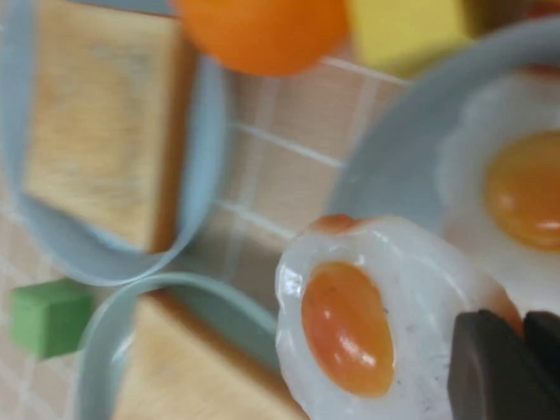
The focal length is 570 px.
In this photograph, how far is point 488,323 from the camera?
0.102 m

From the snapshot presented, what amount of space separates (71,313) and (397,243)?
0.275 meters

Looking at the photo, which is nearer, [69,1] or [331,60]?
[331,60]

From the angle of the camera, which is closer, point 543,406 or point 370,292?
point 543,406

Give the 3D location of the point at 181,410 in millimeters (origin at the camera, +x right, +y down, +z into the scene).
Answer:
(-50, 102, 291)

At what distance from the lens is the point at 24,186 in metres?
0.363

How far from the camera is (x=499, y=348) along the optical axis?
0.310 feet

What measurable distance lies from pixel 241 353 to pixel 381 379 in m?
0.152

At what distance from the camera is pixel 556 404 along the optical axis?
8.4 centimetres

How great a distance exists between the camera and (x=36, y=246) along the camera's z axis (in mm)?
395

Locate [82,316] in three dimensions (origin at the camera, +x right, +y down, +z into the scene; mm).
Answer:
(-123, 66, 355)

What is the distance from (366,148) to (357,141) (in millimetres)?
19

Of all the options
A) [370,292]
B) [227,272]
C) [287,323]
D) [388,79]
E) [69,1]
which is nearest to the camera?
[370,292]

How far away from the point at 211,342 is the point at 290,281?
135 millimetres

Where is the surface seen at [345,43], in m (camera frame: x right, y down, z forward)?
(0.027, -0.068, 0.237)

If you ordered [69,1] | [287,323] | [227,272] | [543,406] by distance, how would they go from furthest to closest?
[69,1], [227,272], [287,323], [543,406]

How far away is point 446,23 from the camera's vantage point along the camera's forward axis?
18.5 cm

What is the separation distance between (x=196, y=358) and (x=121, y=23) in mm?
173

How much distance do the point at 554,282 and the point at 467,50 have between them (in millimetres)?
83

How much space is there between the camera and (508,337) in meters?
0.097

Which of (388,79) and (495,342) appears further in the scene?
(388,79)

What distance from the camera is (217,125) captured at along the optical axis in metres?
0.269

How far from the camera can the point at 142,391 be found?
30.7 centimetres
